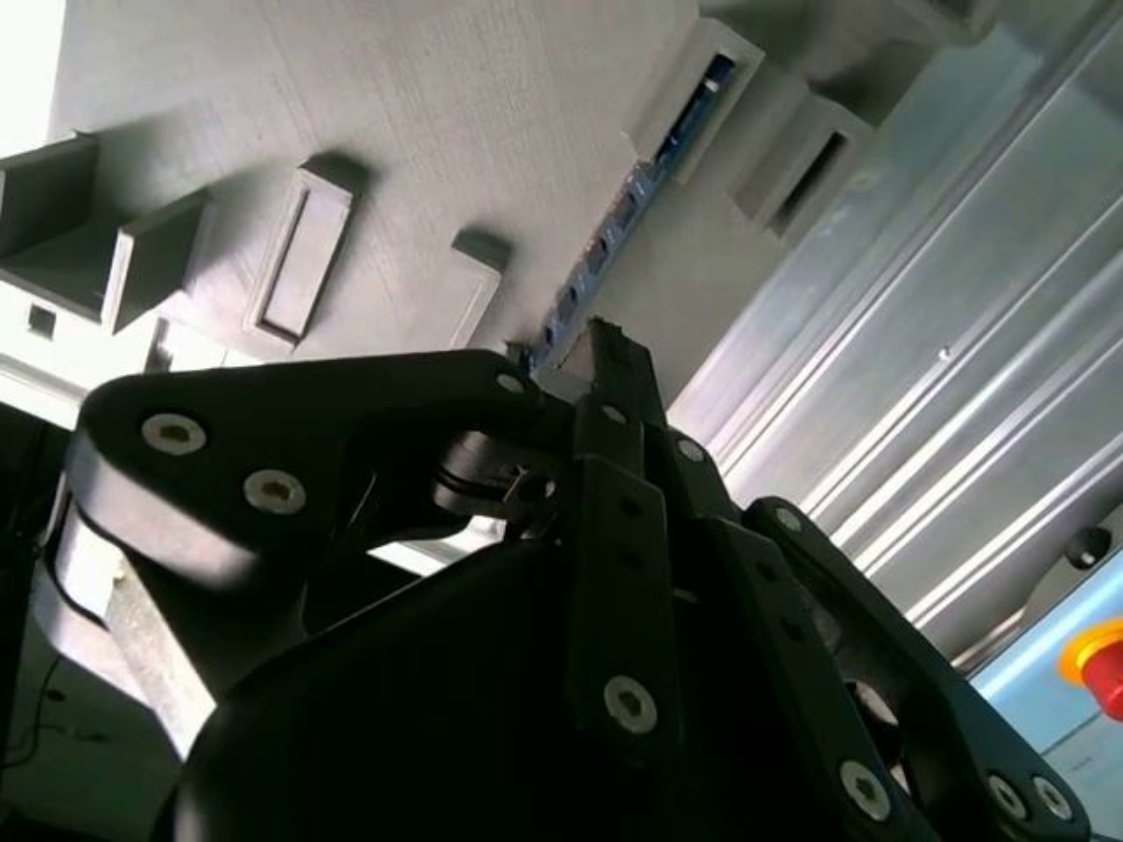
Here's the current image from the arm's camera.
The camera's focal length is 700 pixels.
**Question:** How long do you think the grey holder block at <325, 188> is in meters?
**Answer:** About 0.058 m

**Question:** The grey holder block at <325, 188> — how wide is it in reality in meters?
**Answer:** About 0.018 m

